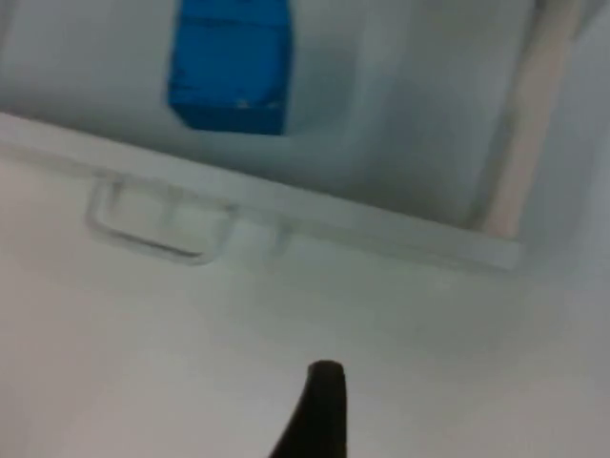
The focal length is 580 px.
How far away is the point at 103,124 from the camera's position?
31.9 cm

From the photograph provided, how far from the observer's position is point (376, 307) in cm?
30.2

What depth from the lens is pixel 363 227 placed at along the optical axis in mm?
229

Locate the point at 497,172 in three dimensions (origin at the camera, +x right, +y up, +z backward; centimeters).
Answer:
(9.9, 3.8, -29.9)

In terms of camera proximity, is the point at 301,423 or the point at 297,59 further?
the point at 297,59

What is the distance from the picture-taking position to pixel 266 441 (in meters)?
0.293

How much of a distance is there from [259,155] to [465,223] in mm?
116

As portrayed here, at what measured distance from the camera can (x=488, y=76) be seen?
32.0 centimetres

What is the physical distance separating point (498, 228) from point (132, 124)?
0.654ft

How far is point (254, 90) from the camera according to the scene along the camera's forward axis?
0.840 ft

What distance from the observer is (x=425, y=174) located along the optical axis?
0.312m

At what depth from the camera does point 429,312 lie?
11.83 inches

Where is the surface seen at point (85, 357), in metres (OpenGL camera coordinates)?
(-0.113, -0.058, -0.302)

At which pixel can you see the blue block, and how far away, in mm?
(231,65), 257 mm

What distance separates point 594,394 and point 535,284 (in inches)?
2.37

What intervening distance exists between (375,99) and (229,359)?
0.160m

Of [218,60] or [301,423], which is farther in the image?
[218,60]

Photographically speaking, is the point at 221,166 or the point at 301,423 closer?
the point at 301,423
